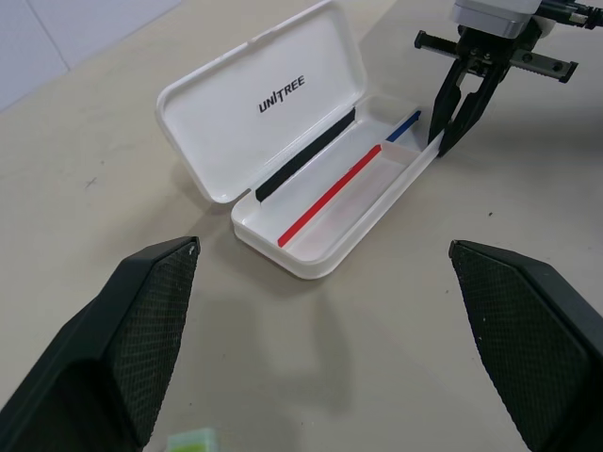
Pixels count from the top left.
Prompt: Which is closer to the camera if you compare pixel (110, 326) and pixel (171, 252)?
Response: pixel (110, 326)

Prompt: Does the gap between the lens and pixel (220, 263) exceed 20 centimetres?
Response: Yes.

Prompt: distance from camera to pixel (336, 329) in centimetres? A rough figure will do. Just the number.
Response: 22

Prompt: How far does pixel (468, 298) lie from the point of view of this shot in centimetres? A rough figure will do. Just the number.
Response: 9

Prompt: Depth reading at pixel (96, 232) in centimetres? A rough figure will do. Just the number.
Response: 31

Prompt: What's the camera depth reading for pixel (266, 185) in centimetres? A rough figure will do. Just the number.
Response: 29

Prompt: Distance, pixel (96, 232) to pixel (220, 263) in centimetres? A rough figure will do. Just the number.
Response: 12

